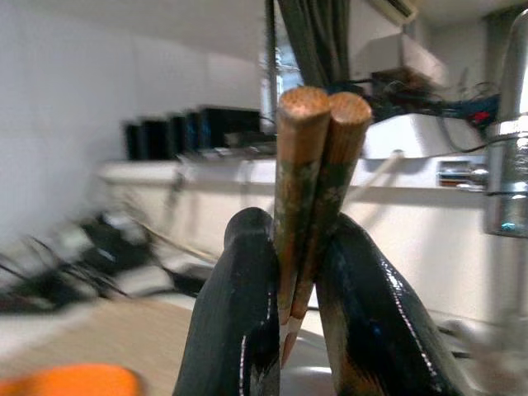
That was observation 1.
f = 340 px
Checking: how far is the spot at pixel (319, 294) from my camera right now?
~0.084 m
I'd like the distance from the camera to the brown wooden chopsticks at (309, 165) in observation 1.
~0.062 m
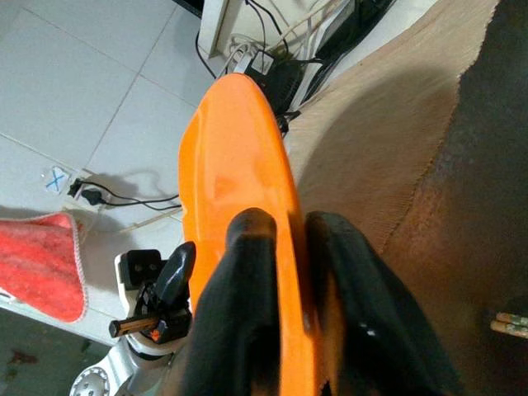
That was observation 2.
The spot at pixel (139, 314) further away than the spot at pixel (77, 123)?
no
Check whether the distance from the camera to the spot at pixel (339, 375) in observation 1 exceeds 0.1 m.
no
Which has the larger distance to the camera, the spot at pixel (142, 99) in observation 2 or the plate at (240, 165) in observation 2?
the spot at pixel (142, 99) in observation 2
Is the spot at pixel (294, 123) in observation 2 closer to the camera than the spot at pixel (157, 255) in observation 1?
yes
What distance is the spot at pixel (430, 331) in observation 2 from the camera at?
~0.062 m
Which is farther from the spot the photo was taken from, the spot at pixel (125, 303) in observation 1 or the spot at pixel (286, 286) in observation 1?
the spot at pixel (125, 303) in observation 1
